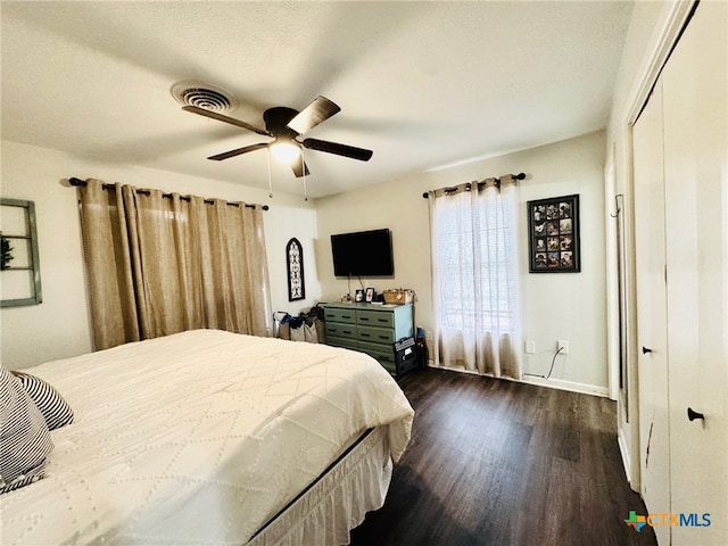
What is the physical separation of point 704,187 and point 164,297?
3435 millimetres

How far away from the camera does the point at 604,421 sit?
2154mm

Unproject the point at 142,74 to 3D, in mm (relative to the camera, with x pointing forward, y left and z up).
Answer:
(1461, 1151, 1033)

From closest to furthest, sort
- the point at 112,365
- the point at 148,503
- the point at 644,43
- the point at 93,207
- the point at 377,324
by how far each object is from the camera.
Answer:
the point at 148,503 < the point at 644,43 < the point at 112,365 < the point at 93,207 < the point at 377,324

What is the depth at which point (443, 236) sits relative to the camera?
326 cm

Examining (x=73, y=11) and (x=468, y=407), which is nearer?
(x=73, y=11)

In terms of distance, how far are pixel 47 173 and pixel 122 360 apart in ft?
5.53

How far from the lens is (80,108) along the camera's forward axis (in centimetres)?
172

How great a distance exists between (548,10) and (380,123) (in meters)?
1.13

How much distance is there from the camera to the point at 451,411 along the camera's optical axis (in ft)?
8.01

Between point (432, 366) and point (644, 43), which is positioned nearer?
point (644, 43)

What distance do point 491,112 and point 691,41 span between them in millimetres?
1391

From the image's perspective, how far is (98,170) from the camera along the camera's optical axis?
8.07 ft

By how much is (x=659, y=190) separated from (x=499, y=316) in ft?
6.79

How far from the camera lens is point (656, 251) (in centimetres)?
111

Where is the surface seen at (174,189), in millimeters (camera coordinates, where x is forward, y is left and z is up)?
(2928, 1975, 872)

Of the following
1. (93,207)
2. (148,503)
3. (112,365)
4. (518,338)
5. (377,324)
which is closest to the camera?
(148,503)

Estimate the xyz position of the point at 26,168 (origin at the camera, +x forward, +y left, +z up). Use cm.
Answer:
(212, 255, 79)

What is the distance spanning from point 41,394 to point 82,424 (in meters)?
0.22

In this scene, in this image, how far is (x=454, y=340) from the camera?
330cm

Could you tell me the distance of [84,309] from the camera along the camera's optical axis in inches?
94.1

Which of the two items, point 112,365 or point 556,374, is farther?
point 556,374

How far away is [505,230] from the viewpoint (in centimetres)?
286
